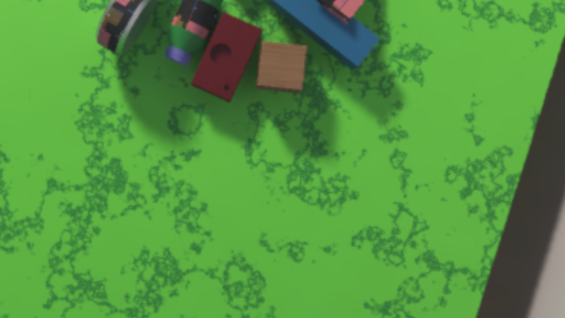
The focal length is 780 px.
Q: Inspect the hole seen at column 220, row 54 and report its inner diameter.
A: ~2.5cm.
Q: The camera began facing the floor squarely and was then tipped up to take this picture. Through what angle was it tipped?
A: ~4°.
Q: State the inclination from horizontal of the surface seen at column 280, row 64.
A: ~0°.
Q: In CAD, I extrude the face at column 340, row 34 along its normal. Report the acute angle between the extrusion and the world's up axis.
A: ~0°.
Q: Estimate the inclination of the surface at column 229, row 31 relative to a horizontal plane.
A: ~0°.
